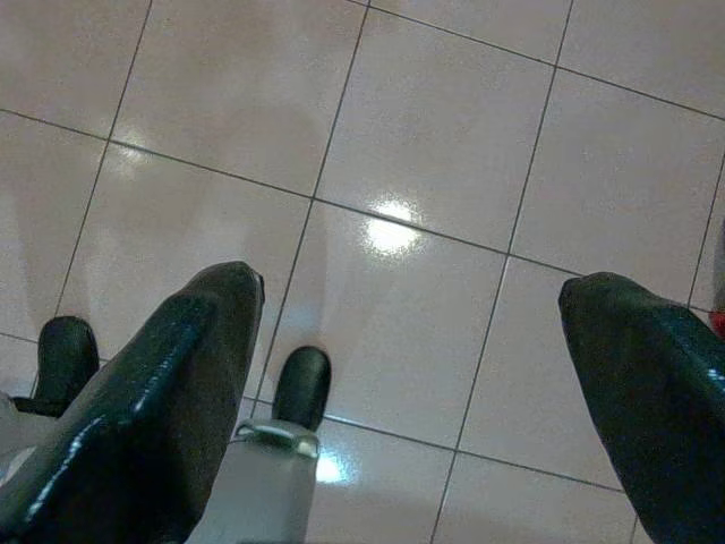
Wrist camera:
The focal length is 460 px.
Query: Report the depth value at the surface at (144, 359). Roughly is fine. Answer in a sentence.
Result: The distance between the lens and the surface at (144, 359) is 6 centimetres.
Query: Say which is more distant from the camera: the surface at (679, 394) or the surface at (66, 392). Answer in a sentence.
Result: Checking the surface at (679, 394) against the surface at (66, 392), the farther from the camera turns out to be the surface at (66, 392).
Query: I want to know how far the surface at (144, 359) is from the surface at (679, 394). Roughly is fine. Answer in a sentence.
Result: distance from the surface at (144, 359) to the surface at (679, 394) is roughly 8 centimetres
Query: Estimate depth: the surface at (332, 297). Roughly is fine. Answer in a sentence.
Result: The surface at (332, 297) has a depth from the camera of 65 centimetres.
